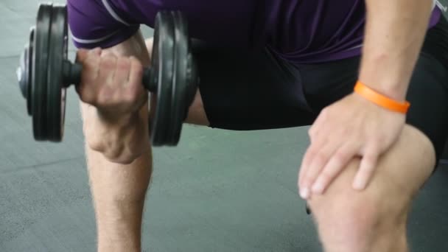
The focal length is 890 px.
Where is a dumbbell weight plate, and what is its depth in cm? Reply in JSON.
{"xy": [56, 74], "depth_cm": 119.6}
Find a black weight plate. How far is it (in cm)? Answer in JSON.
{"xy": [40, 71], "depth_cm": 119.0}
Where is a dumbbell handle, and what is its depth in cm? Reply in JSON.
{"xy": [77, 70], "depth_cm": 124.1}
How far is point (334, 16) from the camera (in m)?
1.47
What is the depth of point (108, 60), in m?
1.28
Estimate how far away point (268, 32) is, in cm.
154.7
